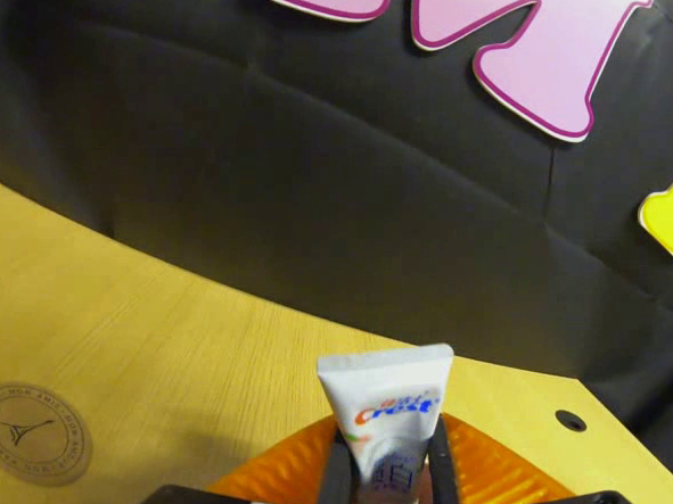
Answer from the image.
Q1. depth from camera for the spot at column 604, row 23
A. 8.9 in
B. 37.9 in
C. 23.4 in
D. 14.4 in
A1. A. 8.9 in

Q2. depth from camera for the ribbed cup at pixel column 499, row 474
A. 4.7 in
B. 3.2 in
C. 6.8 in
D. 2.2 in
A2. B. 3.2 in

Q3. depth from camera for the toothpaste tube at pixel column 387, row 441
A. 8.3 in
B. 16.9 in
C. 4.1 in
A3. C. 4.1 in

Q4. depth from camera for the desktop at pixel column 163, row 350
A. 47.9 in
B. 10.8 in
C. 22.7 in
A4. B. 10.8 in

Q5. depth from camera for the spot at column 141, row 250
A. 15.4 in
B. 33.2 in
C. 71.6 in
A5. A. 15.4 in

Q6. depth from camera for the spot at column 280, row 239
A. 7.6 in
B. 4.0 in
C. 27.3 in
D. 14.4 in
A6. D. 14.4 in

